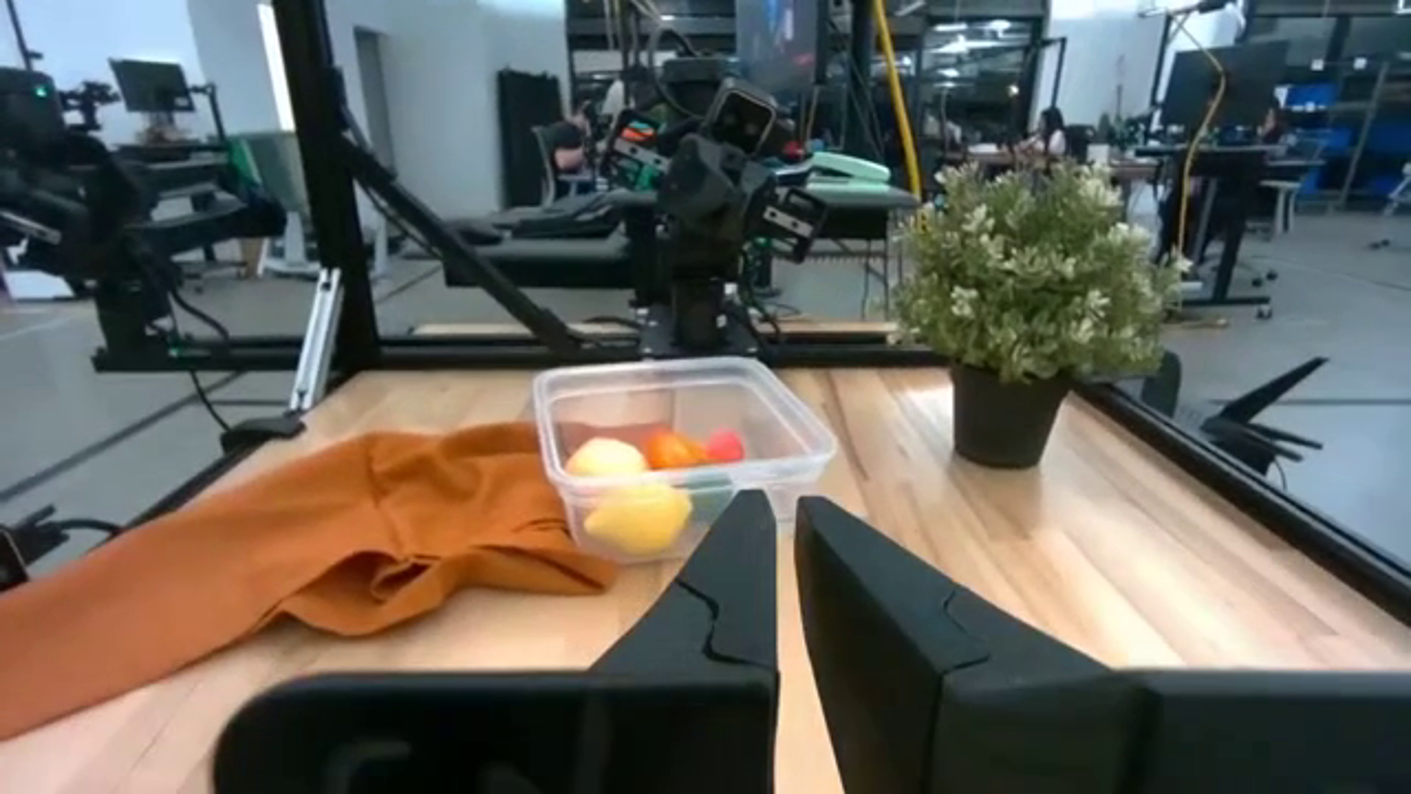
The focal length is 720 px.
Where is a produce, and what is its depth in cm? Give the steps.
Pixel: (605, 459)
Edges: (572, 456), (642, 456)
Apparent span = 642 − 572 = 70 px
Real span ≈ 4.3 cm
Distance from the camera = focal length × real span / apparent span = 720 × 4.3 / 70 = 44.2 cm
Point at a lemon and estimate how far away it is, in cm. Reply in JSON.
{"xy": [640, 519], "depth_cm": 39.2}
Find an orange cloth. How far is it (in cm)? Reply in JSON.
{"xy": [400, 519], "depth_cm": 43.4}
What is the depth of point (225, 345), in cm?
75.4
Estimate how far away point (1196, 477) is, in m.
0.523
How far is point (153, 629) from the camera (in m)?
0.352
